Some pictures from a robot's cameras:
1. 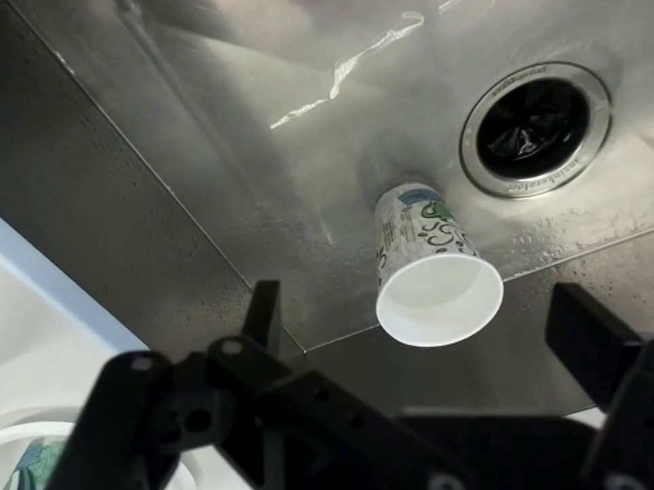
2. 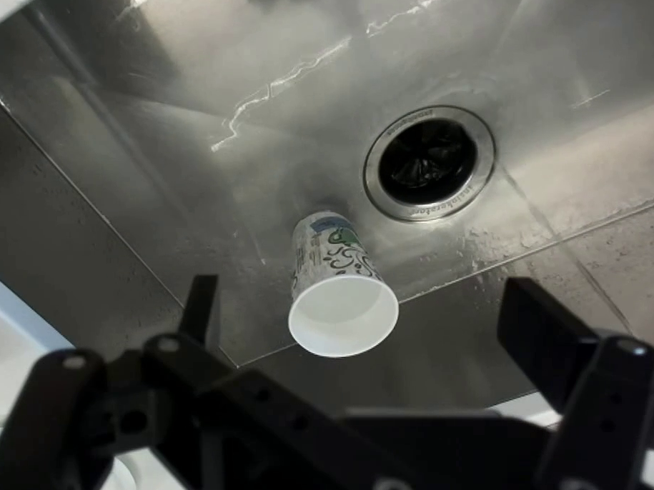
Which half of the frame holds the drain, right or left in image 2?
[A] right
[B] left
A
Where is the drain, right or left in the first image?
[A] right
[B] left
A
